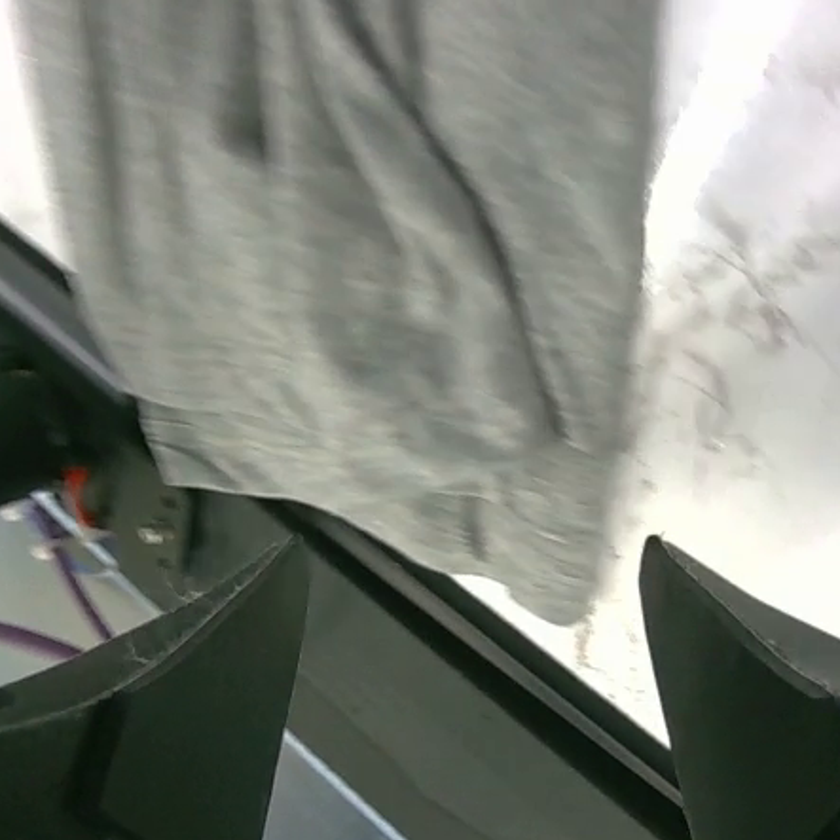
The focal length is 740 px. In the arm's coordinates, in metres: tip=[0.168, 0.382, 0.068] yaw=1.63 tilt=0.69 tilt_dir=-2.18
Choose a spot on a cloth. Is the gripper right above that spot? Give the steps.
Cloth: at (353, 219)
Spot straight below the gripper: (598, 449)
Gap right in the image ≈ -0.074 m
Gap up in the image ≈ 0.053 m
Image right, in the arm's axes = (cos(yaw), sin(yaw)) = (cos(1.63), sin(1.63)) = (-0.059, 0.998)
Image up, in the arm's axes = (-sin(yaw), cos(yaw)) = (-0.998, -0.059)
Move = gap right * image right + gap up * image up = -0.074 * (-0.059, 0.998) + 0.053 * (-0.998, -0.059) = (-0.049, -0.077) m
New position = tip + move = (0.168, 0.382) + (-0.049, -0.077) = (0.119, 0.305) m
Distance to move = sqrt((-0.049)^2 + (-0.077)^2) = 0.091 m
Lined up (within 0.02 m)? 0.091 >= 0.02, so no
